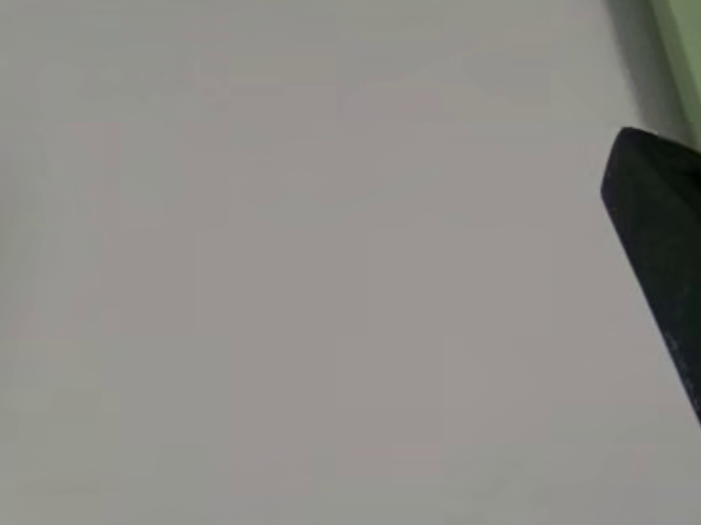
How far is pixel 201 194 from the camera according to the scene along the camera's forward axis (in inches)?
10.94

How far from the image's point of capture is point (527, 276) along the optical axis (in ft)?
0.973

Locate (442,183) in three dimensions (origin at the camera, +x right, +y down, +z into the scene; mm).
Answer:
(23, -21, 295)

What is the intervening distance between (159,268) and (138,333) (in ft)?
0.058

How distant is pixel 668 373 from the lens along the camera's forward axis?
30.1 centimetres

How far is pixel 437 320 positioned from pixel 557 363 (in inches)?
1.28

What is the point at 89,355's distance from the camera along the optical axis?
0.862 feet

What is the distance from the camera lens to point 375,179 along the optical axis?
0.291m

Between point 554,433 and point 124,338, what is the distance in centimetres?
11.1

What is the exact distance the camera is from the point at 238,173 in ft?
0.924

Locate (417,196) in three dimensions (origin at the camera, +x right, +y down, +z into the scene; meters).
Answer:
(0.016, -0.018, 0.293)

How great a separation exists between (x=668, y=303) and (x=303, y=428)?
164mm

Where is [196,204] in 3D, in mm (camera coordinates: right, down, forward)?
(-40, -15, 277)

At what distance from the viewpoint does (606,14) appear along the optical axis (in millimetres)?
317

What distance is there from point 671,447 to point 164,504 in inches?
5.09

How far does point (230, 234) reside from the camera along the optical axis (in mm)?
278

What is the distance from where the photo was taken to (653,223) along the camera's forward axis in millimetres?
122

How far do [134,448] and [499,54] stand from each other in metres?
0.145
